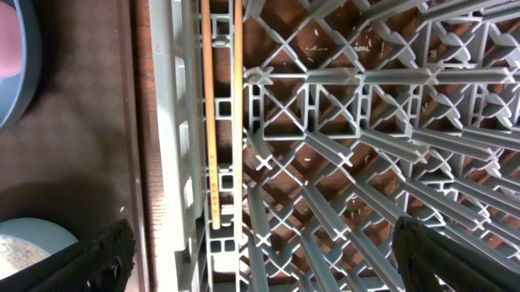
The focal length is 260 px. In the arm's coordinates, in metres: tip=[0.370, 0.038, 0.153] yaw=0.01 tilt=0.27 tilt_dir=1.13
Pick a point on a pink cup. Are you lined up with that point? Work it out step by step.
Pink cup: pixel (15, 52)
Going straight down, the gripper lands at: (239, 155)
Error right in the picture ~ -0.174 m
Error up in the picture ~ 0.085 m
Picture right, in the arm's axes = (cos(yaw), sin(yaw)) = (cos(0.01), sin(0.01)) = (1.000, 0.010)
Picture up, in the arm's axes = (-sin(yaw), cos(yaw)) = (-0.010, 1.000)
Move = error right * picture right + error up * picture up = -0.174 * (1.000, 0.010) + 0.085 * (-0.010, 1.000) = (-0.175, 0.083) m
Goal = tip + move = (0.370, 0.038) + (-0.175, 0.083) = (0.195, 0.121) m
Length of the move = sqrt((-0.175)**2 + 0.083**2) = 0.194 m
Lined up (within 0.02 m)? 0.194 >= 0.02, so no
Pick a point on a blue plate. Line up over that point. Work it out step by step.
Blue plate: pixel (19, 90)
Going straight down, the gripper lands at: (239, 155)
Error right in the picture ~ -0.148 m
Error up in the picture ~ 0.054 m
Picture right, in the arm's axes = (cos(yaw), sin(yaw)) = (cos(0.01), sin(0.01)) = (1.000, 0.010)
Picture up, in the arm's axes = (-sin(yaw), cos(yaw)) = (-0.010, 1.000)
Move = error right * picture right + error up * picture up = -0.148 * (1.000, 0.010) + 0.054 * (-0.010, 1.000) = (-0.149, 0.053) m
Goal = tip + move = (0.370, 0.038) + (-0.149, 0.053) = (0.221, 0.091) m
Length of the move = sqrt((-0.149)**2 + 0.053**2) = 0.158 m
Lined up to begin with (within 0.02 m)? 0.158 >= 0.02, so no
